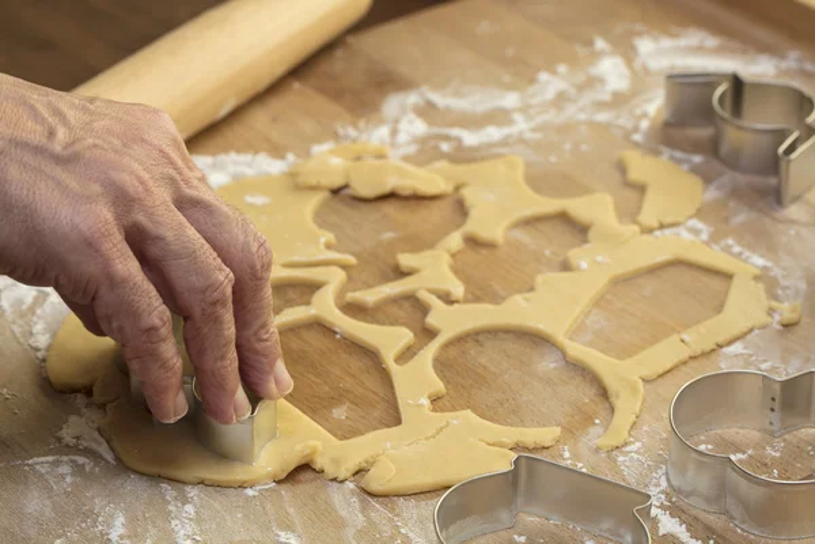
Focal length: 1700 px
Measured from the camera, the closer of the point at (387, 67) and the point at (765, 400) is the point at (765, 400).
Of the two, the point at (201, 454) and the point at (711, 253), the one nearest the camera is the point at (201, 454).
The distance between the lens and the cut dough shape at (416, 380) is 685 mm.
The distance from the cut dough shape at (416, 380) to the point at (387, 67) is 257 mm.
